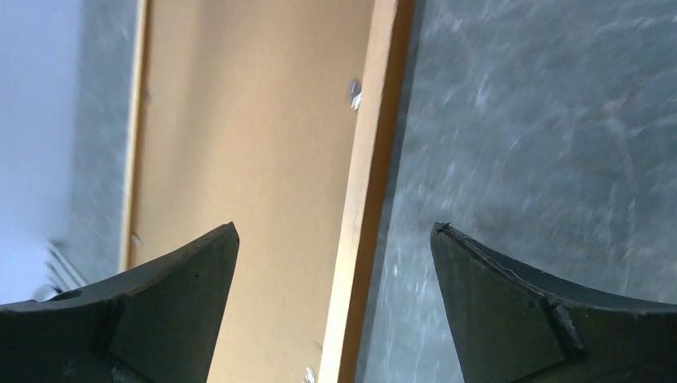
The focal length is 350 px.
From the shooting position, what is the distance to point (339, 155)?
0.732 ft

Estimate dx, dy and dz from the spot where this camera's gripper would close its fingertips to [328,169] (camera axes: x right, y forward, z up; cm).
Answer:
(-0.4, 7.9, 3.2)

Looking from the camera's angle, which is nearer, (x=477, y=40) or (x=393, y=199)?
(x=477, y=40)

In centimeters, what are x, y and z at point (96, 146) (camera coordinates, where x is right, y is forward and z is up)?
(-36.3, 51.9, 7.0)

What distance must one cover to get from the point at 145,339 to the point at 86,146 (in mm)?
599

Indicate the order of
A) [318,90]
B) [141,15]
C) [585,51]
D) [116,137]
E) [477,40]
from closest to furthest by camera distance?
[585,51]
[477,40]
[318,90]
[141,15]
[116,137]

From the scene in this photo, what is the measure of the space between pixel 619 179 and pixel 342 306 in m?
0.15

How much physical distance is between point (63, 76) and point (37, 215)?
266 mm

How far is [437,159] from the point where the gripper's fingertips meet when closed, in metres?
0.08

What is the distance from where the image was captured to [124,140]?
0.46 metres

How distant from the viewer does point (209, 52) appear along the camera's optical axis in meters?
0.32

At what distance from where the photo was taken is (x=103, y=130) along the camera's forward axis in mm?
503

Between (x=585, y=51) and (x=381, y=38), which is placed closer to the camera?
(x=585, y=51)

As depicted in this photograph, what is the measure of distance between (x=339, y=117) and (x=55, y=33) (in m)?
0.66

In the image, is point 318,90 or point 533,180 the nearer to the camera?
point 533,180

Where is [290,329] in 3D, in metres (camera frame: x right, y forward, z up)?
(-0.033, 0.252, -0.101)

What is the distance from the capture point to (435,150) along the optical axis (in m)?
0.19

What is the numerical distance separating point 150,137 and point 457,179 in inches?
13.73

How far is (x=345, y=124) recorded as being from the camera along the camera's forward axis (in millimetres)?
219

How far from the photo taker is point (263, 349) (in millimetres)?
270

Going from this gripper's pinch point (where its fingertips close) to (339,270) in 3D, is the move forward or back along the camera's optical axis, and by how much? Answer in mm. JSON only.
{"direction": "forward", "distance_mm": 62}

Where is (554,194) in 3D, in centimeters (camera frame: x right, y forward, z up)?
(10.1, 15.9, -0.1)

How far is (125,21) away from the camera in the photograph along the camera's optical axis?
17.83 inches

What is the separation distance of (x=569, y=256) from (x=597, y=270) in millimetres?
11

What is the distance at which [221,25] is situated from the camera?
30.2cm

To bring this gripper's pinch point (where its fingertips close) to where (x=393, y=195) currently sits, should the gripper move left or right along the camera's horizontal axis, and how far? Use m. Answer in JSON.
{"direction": "right", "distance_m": 0.036}

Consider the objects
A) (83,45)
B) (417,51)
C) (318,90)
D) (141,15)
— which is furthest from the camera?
(83,45)
